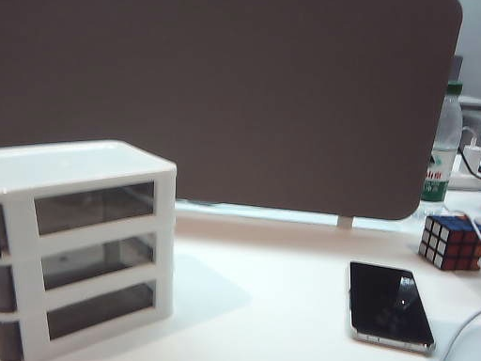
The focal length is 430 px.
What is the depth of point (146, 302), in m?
0.415
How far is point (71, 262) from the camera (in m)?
0.355
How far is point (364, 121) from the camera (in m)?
0.600
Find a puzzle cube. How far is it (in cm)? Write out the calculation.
Pixel: (454, 240)
Opposite edges: (451, 215), (451, 270)
Size in the image = 270 − 215 = 55 px
Real size ≈ 7.1 cm
Distance from the camera = focal length × real size ÷ size in the image = 430 × 7.1 ÷ 55 = 55.5 cm
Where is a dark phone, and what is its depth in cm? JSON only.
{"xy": [389, 304], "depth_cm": 45.4}
